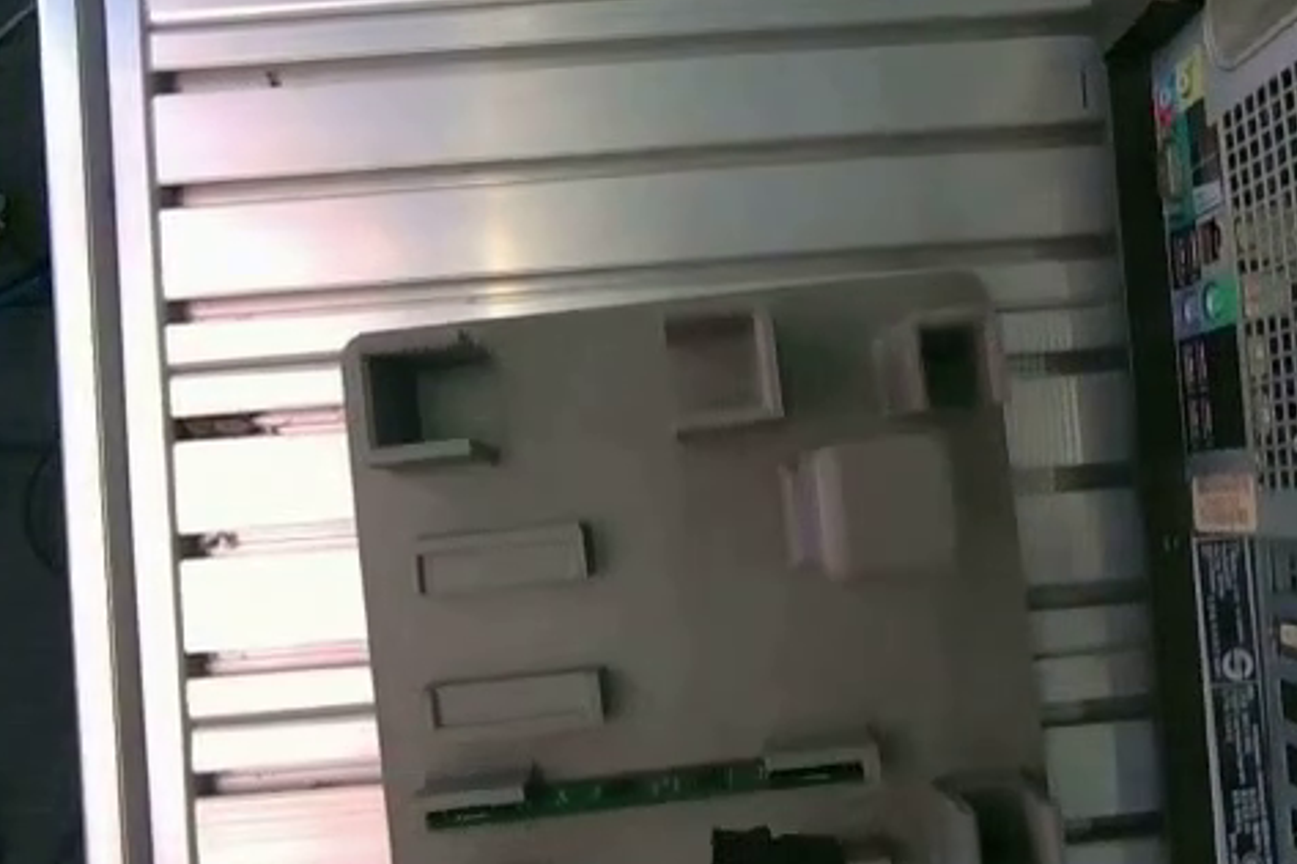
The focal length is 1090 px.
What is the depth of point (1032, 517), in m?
0.37
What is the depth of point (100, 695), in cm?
35.7
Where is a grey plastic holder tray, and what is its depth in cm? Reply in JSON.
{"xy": [695, 552], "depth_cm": 35.6}
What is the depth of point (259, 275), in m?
0.36
